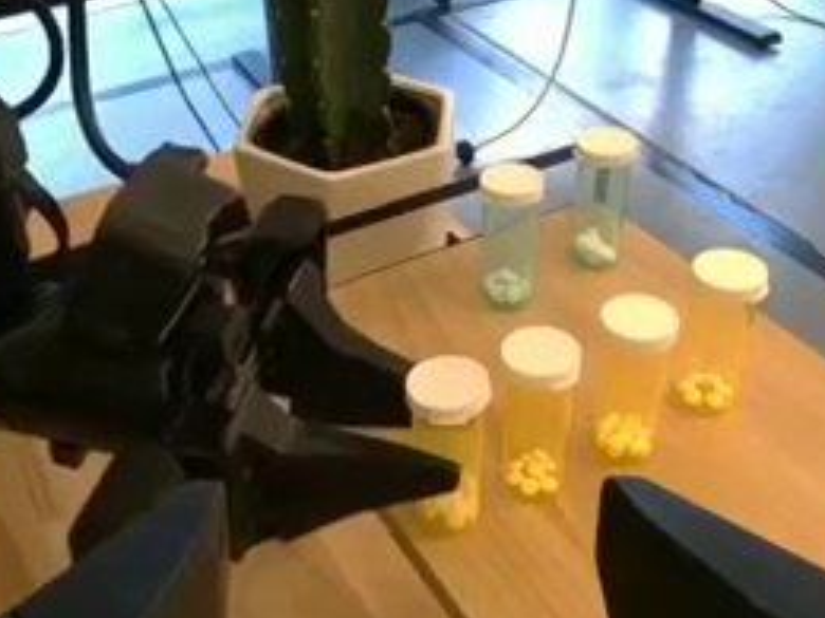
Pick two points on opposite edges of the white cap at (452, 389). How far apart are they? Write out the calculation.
True size ≈ 2.7 cm
Endpoints: (407, 389), (490, 389)
Apparent size = 490 − 407 = 83 px
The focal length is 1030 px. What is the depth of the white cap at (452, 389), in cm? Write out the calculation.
Depth = focal length × true size / apparent size = 1030 × 2.7 / 83 = 33.5 cm
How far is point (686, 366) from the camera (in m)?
0.41
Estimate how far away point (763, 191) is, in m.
2.33
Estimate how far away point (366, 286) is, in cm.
48.1
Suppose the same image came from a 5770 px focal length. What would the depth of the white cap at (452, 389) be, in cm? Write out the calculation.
Depth = focal length × true size / apparent size = 5770 × 2.7 / 83 = 187.7 cm
